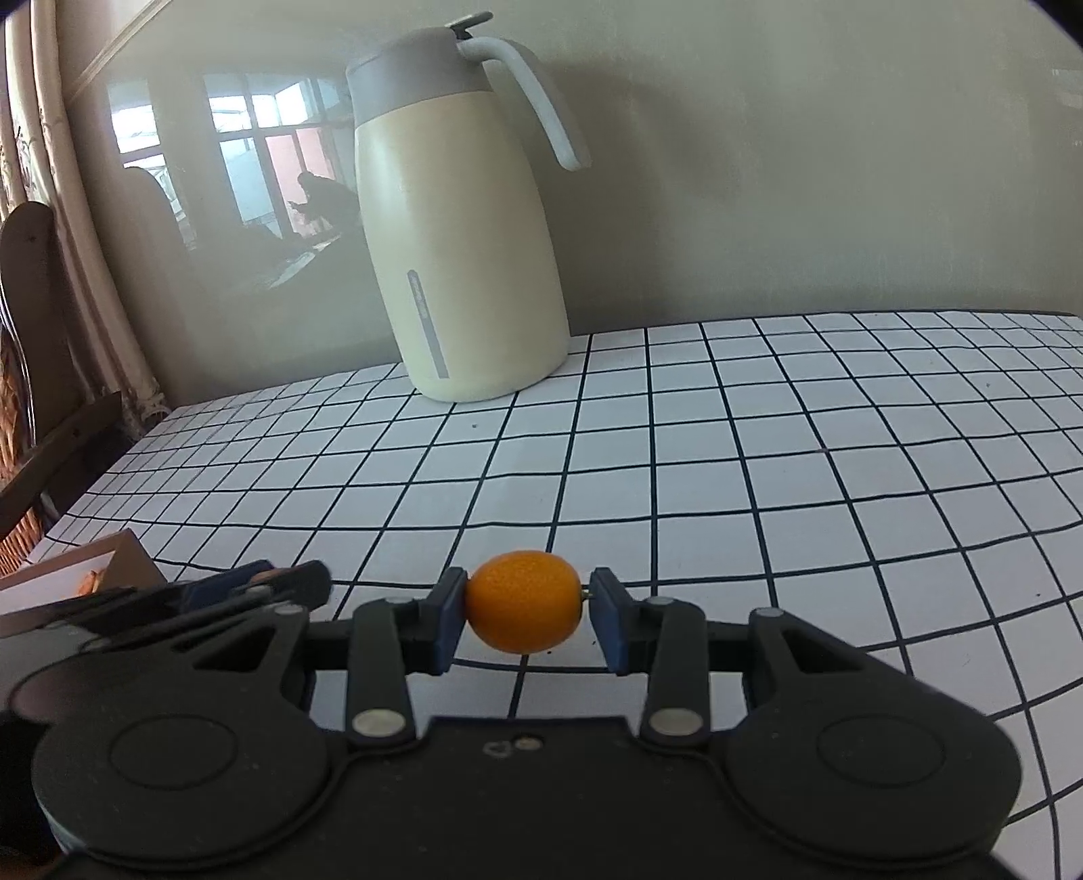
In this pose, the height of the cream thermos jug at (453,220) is 0.252 meters.
